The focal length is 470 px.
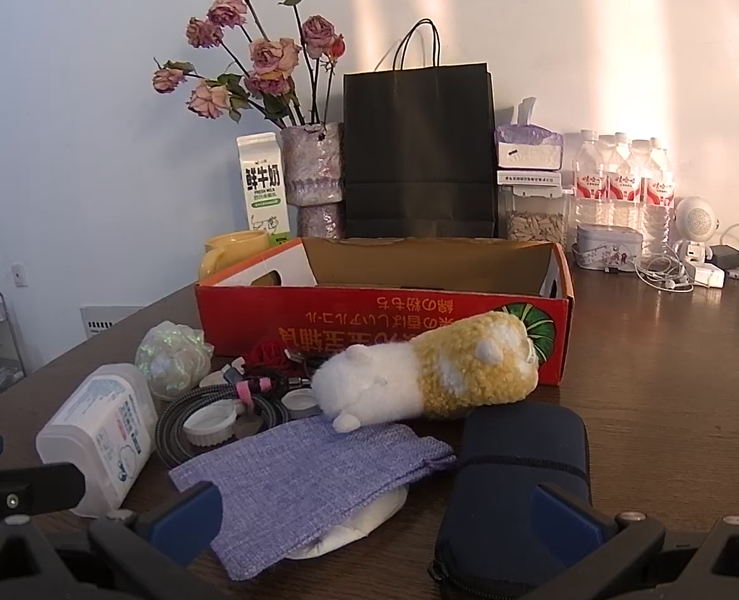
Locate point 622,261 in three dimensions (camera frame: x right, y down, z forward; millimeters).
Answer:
(397, -73, 674)

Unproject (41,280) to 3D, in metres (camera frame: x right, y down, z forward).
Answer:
(-1.143, -0.116, 1.370)

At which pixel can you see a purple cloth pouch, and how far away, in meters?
(305, 487), 0.227 meters

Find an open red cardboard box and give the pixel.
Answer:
(376, 310)

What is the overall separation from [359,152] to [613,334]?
1.743 ft

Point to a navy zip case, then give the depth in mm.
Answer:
(517, 487), 201 mm

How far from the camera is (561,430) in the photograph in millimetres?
240

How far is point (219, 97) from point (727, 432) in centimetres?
82.7

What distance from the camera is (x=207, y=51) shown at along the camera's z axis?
94.1 centimetres

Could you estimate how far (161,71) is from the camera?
0.77 meters

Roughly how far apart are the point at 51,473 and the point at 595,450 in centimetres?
29.4

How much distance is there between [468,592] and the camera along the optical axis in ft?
0.52

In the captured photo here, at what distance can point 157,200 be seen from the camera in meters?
1.10

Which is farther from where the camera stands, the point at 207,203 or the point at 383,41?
the point at 207,203

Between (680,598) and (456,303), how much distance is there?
0.30 m

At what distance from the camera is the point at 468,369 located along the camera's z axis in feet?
0.82

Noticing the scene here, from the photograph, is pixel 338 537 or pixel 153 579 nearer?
pixel 153 579

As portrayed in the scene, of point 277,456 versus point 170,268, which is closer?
point 277,456

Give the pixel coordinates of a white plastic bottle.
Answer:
(102, 438)

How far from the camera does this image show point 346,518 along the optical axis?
20.6cm

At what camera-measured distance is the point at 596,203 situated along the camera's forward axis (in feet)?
2.45
